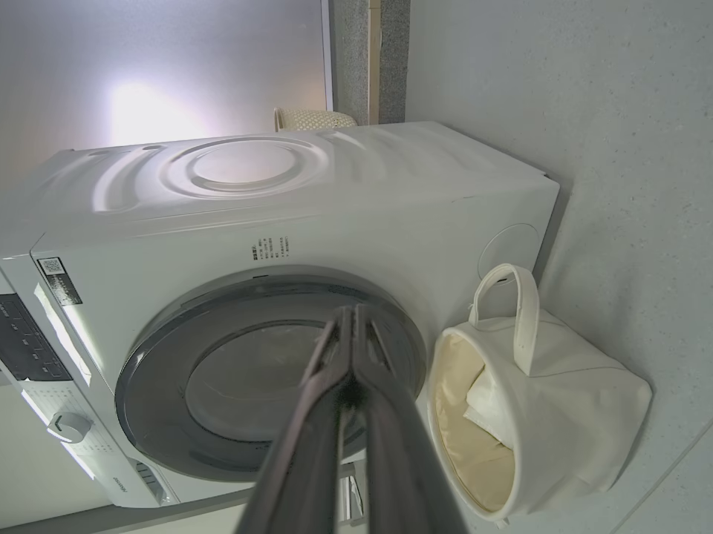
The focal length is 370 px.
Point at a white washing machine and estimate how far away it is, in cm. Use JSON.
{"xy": [146, 279], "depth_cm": 45.0}
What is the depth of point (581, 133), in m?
0.54
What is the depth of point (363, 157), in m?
0.67
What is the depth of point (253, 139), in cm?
72.4
